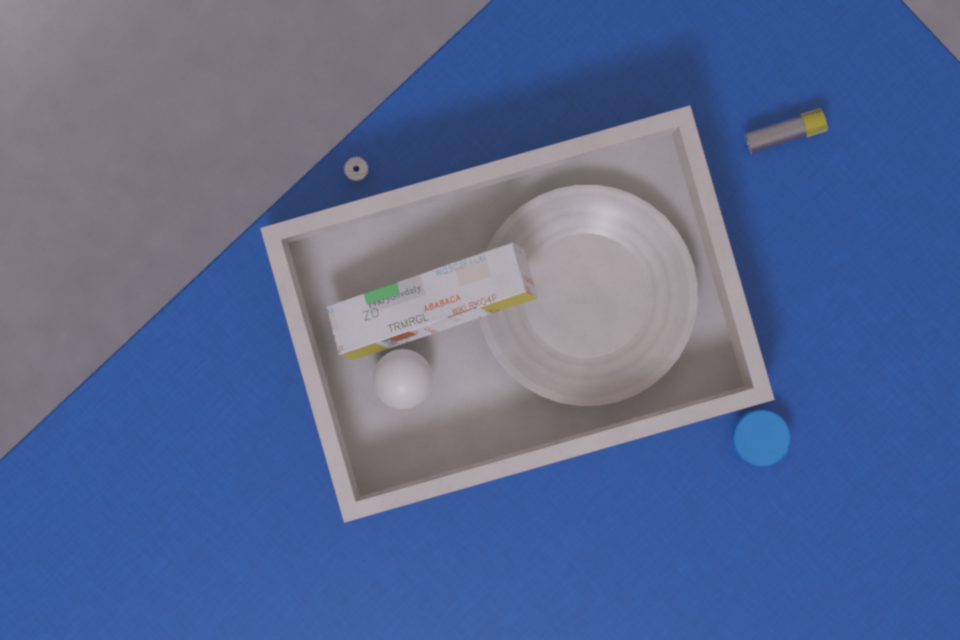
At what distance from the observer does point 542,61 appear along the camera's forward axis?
2019mm

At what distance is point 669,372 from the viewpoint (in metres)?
2.01

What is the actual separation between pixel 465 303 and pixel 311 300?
0.509ft

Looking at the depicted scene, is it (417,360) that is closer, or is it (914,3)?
(417,360)

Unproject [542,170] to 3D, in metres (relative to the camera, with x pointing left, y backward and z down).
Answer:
(-0.055, -2.015, -0.132)

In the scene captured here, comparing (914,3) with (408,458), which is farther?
(914,3)

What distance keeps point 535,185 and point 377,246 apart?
0.15m

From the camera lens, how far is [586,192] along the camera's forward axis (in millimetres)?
1995

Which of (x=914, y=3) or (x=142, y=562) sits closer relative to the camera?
(x=142, y=562)

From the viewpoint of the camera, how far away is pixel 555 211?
2000 mm

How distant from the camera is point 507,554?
79.33 inches

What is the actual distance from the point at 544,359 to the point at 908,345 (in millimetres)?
322

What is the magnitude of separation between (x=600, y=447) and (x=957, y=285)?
356 mm

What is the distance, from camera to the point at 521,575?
2015 mm

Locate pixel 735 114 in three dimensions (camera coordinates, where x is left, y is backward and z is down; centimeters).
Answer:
(-22.6, -201.9, -18.2)

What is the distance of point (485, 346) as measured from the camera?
2.01 metres

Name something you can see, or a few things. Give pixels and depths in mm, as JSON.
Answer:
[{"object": "plate", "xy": [594, 296], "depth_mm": 2010}, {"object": "cylinder", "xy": [761, 437], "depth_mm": 1994}]

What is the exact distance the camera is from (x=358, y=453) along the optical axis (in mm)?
2013
